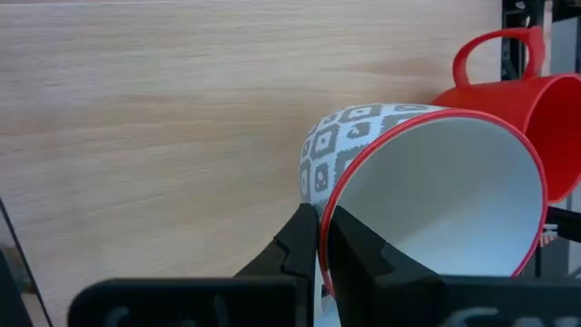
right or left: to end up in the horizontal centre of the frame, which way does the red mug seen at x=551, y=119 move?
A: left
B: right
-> A
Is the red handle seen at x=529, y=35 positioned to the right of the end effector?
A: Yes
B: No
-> A
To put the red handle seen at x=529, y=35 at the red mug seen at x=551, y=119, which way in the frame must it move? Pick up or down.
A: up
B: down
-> B
